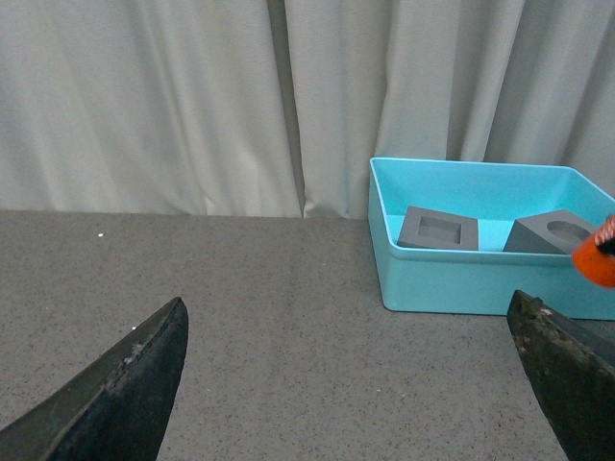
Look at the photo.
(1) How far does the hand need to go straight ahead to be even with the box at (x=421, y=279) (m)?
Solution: 0.267 m
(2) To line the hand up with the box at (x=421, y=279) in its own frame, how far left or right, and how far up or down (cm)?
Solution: right: 11.8 cm, down: 18.8 cm
